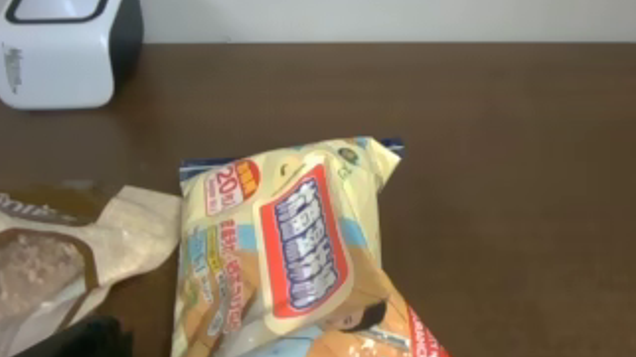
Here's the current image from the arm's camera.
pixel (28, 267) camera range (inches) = 13
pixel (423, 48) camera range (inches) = 24
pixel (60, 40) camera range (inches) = 20
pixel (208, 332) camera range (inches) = 12
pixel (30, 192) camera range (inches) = 16
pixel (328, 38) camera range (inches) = 25
